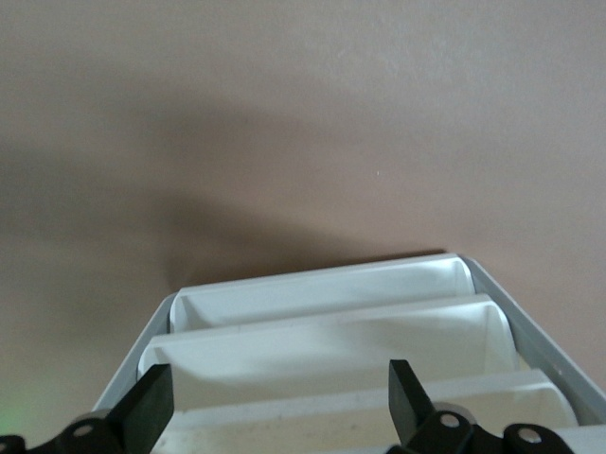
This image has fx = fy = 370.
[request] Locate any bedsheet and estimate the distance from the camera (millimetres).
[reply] I can't tell, because I don't see any bedsheet.
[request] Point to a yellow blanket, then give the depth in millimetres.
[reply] I don't see any yellow blanket in this image.
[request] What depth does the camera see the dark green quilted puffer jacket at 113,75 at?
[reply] I don't see a dark green quilted puffer jacket.
